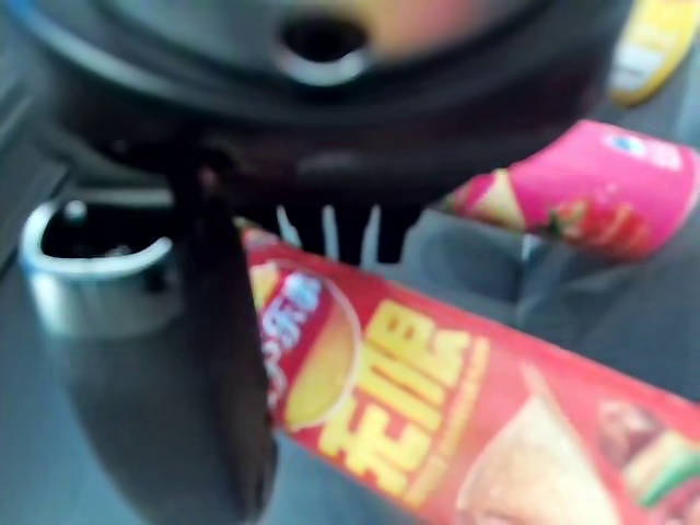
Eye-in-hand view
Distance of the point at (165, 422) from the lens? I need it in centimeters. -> 6.3 centimeters
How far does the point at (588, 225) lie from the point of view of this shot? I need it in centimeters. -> 13.3 centimeters
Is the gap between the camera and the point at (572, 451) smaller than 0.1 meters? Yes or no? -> yes
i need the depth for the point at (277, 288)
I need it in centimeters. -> 8.9 centimeters
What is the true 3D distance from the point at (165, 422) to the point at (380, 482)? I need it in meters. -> 0.047 meters
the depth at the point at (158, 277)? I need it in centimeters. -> 5.1 centimeters
